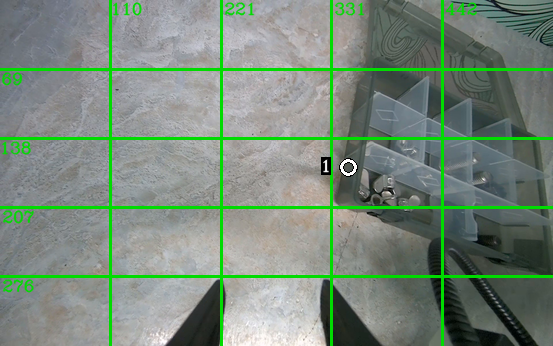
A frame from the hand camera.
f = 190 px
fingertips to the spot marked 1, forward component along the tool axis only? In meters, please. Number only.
0.158
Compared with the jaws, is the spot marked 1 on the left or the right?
right
